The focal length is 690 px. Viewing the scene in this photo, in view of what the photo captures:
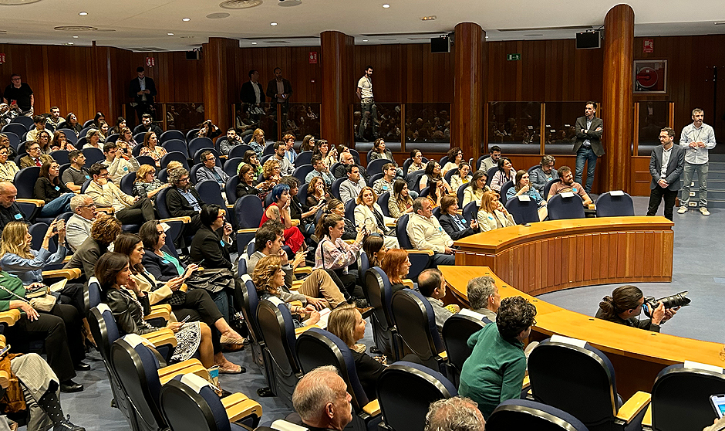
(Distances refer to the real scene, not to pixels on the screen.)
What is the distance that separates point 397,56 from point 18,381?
16293mm

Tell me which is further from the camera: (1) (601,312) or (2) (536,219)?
(2) (536,219)

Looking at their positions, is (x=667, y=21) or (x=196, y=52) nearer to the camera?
(x=667, y=21)

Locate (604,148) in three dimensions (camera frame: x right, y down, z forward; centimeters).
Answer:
(447, -123, 1270)

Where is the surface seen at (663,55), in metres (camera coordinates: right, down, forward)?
(7.29, -3.87, 16.64)

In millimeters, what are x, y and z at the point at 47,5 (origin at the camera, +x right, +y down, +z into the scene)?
(-5311, -3543, 11594)

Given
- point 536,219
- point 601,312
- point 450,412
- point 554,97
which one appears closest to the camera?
point 450,412

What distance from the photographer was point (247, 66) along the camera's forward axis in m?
19.8

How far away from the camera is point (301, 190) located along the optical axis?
340 inches

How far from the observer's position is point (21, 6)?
11.7 meters

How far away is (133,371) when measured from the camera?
3244 mm

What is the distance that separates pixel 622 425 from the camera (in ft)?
10.6

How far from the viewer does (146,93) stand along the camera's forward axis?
58.3 ft

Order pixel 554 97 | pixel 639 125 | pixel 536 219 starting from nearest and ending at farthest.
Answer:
pixel 536 219, pixel 639 125, pixel 554 97

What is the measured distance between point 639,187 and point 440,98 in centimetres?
722

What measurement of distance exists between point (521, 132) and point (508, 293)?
31.6 ft

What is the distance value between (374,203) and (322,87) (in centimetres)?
816

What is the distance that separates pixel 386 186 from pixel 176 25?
7307 mm

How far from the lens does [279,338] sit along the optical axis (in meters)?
3.97

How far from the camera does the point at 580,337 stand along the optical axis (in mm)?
3994

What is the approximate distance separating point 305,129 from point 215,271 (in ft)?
33.7

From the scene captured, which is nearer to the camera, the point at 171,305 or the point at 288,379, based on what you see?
the point at 288,379

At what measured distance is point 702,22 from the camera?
1409cm
